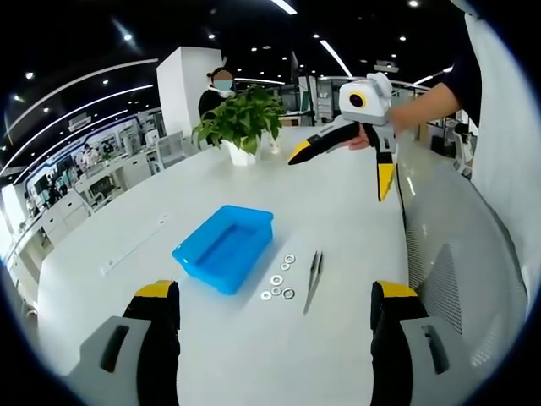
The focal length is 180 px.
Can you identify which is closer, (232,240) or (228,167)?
(232,240)

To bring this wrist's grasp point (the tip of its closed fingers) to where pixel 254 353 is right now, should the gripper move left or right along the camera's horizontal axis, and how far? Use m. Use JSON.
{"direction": "left", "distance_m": 0.027}

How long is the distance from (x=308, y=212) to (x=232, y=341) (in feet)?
1.030

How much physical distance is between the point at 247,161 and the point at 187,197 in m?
0.317

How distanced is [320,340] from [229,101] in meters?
0.821

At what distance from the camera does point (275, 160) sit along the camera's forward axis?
2.559 feet

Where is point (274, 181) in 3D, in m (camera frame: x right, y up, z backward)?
(0.001, 0.073, -0.587)

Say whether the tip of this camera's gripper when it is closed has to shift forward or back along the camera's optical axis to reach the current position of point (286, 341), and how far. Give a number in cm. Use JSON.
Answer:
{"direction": "forward", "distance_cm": 5.9}

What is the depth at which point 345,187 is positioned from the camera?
501mm

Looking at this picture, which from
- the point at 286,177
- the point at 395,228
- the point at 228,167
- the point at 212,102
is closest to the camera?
the point at 395,228

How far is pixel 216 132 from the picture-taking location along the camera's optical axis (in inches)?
24.78

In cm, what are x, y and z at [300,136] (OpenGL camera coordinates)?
(19.5, 49.4, -124.7)

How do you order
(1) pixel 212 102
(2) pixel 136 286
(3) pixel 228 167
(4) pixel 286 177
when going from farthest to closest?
(1) pixel 212 102
(3) pixel 228 167
(4) pixel 286 177
(2) pixel 136 286

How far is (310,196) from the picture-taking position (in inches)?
18.79

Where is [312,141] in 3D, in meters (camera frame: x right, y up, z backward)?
(0.057, 0.093, -0.253)

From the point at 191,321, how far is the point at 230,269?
10.8 centimetres

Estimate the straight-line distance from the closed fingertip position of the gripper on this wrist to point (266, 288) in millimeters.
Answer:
154

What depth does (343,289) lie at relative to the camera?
9.05 inches

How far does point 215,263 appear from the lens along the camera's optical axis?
0.301m

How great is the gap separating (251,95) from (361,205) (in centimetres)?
59.2

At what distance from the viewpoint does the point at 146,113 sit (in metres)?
4.123

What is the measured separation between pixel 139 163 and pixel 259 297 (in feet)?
8.608

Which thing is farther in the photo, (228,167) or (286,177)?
(228,167)

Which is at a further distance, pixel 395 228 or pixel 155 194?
pixel 155 194

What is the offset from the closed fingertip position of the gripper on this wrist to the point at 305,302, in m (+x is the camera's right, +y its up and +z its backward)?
(0.041, -0.082, -0.108)

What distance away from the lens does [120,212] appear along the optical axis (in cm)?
52.9

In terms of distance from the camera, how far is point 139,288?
24.2 centimetres
